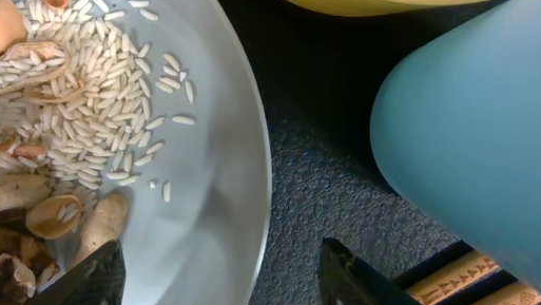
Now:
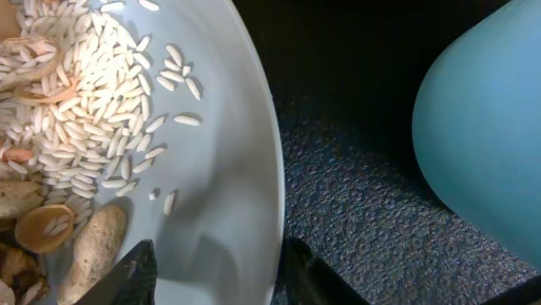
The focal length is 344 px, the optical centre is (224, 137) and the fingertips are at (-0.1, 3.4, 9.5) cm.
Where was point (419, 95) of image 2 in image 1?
[375, 104]
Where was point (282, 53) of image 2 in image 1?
[264, 63]
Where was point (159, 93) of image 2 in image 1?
[158, 96]
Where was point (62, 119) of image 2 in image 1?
[70, 118]
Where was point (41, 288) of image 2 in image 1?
[54, 269]
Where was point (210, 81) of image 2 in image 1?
[204, 86]
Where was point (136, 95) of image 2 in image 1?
[137, 96]
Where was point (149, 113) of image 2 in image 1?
[149, 113]
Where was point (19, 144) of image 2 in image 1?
[28, 140]
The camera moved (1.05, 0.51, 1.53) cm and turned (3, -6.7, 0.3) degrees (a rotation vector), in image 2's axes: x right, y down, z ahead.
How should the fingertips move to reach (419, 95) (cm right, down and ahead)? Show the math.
Match in image 1: (375, 104)
Lens distortion: small
With the camera's turn undone = (375, 104) rotated by (-3, 6.7, -0.3) degrees = (425, 120)
Shift in y = 120 − 95 = 25 px
Pixels from centre = 120 − 137 = -17 px
Depth = (focal length × move down − pixels from centre × move ahead) / shift = (344 × 0.51 − (-17) × 1.53) / 25 = (175.44 − (-26.01)) / 25 = 201.45 / 25 = 8.1 cm
Right of the camera = (x − centre x) × depth / focal length = (419 − 224) × 8.1 / 344 = 4.6 cm
Down from the camera = (y − centre y) × depth / focal length = (95 − 137) × 8.1 / 344 = -1.0 cm
From the fingertips = (right, down, depth) − fingertips = (4.6, -1.0, 8.1) − (-0.1, 3.4, 9.5) = (4.7, -4.4, -1.4) cm
Between the fingers? no
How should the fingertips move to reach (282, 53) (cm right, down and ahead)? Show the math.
Match in image 1: (264, 63)
Lens distortion: small
With the camera's turn undone = (264, 63) rotated by (-3, 6.7, -0.3) degrees = (305, 80)
Shift in y = 80 − 53 = 27 px
Pixels from centre = 80 − 137 = -57 px
Depth = (focal length × move down − pixels from centre × move ahead) / shift = (344 × 0.51 − (-57) × 1.53) / 27 = (175.44 − (-87.21)) / 27 = 262.65 / 27 = 9.7 cm
Right of the camera = (x − centre x) × depth / focal length = (282 − 224) × 9.7 / 344 = 1.6 cm
Down from the camera = (y − centre y) × depth / focal length = (53 − 137) × 9.7 / 344 = -2.4 cm
From the fingertips = (right, down, depth) − fingertips = (1.6, -2.4, 9.7) − (-0.1, 3.4, 9.5) = (1.7, -5.8, 0.2) cm
Between the fingers? no
